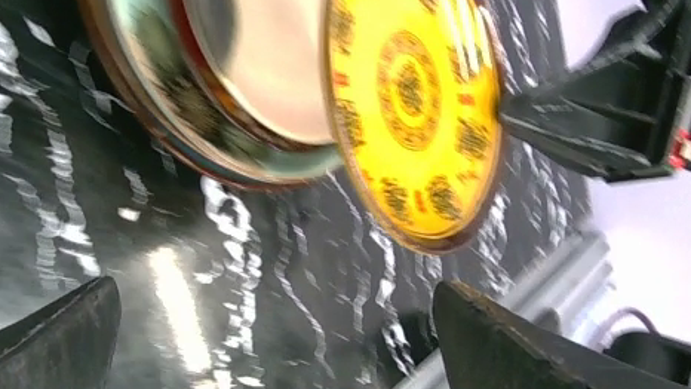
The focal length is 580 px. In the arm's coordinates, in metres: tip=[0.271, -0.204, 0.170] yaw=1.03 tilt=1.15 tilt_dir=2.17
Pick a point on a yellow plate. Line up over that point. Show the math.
Yellow plate: pixel (411, 48)
Going straight down, the gripper lands at: (41, 284)
Error right in the image: about 0.117 m
Error up in the image: about 0.111 m
Image right, in the arm's axes = (cos(yaw), sin(yaw)) = (cos(1.03), sin(1.03)) = (0.515, 0.857)
Image up, in the arm's axes = (-sin(yaw), cos(yaw)) = (-0.857, 0.515)
Move = error right * image right + error up * image up = 0.117 * (0.515, 0.857) + 0.111 * (-0.857, 0.515) = (-0.035, 0.157) m
Target = tip + move = (0.271, -0.204) + (-0.035, 0.157) = (0.236, -0.047) m
Length of the move = sqrt((-0.035)^2 + 0.157^2) = 0.161 m
Lined up before moving (within 0.02 m)? 0.161 >= 0.02, so no
